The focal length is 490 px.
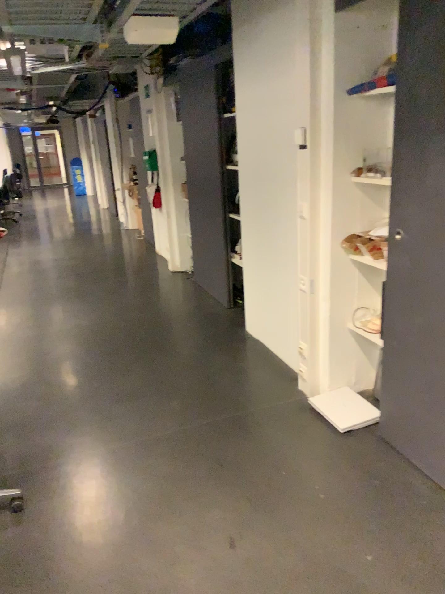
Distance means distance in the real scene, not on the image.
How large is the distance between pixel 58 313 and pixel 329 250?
288 centimetres

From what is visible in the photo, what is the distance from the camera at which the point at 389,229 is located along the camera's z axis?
84.1 inches

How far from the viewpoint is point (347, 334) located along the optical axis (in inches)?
110

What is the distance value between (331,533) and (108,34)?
9.55 feet

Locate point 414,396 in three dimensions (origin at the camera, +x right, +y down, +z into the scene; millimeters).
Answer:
(860, 473, 2188)

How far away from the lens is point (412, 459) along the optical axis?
7.41 ft

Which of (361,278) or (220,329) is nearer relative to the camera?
(361,278)

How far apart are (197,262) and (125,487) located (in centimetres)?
299

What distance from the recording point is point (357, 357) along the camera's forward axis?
285 centimetres

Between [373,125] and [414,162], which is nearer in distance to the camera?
[414,162]

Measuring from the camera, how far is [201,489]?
7.24 feet

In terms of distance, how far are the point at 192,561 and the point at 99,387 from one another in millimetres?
1539

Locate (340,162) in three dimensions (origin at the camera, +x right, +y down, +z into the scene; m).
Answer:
(0.60, -0.65, 2.49)

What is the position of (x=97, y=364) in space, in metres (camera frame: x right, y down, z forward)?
(-0.88, 0.52, 3.49)

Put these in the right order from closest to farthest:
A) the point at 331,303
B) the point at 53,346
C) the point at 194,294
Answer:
the point at 331,303, the point at 53,346, the point at 194,294

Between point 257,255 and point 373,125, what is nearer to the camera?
point 373,125

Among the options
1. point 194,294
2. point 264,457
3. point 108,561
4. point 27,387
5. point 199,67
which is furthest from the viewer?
point 194,294

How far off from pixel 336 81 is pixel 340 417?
67.1 inches

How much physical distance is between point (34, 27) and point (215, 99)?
1620 mm

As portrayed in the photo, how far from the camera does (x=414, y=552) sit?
5.98ft

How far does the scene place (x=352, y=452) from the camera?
240 cm

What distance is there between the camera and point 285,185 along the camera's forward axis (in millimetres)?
3082

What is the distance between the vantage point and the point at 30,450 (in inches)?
101
